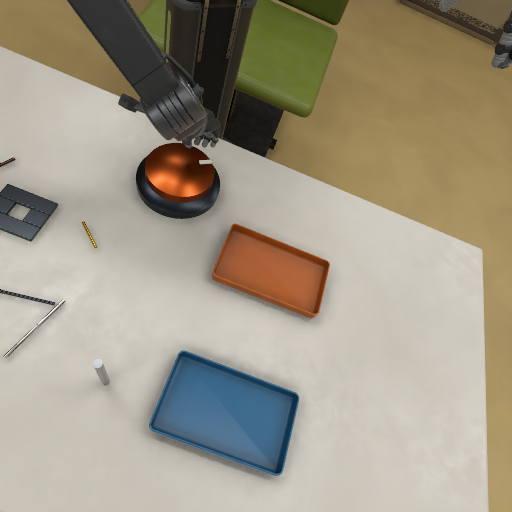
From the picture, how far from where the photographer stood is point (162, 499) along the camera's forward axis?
56.9 cm

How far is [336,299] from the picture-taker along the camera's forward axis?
31.62 inches

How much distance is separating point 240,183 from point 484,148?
2266mm

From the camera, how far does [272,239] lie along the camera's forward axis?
2.633 feet

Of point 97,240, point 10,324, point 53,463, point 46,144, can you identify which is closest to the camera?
point 53,463

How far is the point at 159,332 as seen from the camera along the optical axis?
68.1 centimetres

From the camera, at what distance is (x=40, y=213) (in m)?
0.72

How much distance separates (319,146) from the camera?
2117mm

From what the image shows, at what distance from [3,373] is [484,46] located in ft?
12.79

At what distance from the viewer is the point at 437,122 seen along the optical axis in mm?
2500

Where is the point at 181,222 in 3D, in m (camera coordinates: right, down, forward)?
(-0.153, -0.069, 0.796)

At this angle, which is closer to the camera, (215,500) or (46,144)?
(215,500)

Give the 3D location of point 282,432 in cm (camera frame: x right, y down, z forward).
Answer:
(4.4, 29.6, 65.2)

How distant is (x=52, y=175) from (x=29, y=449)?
19.47 inches

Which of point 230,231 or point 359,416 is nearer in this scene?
point 359,416

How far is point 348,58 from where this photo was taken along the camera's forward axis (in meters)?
2.59

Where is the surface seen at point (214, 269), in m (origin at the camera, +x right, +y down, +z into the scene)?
(-0.079, 0.026, 0.736)

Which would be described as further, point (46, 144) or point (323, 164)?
point (323, 164)

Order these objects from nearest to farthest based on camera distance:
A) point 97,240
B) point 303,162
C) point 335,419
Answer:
point 335,419 → point 97,240 → point 303,162

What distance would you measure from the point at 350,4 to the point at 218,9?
247.9 cm

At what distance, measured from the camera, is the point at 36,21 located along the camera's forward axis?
2.02 m

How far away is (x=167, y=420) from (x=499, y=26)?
12.495 ft

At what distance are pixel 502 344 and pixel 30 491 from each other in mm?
1929
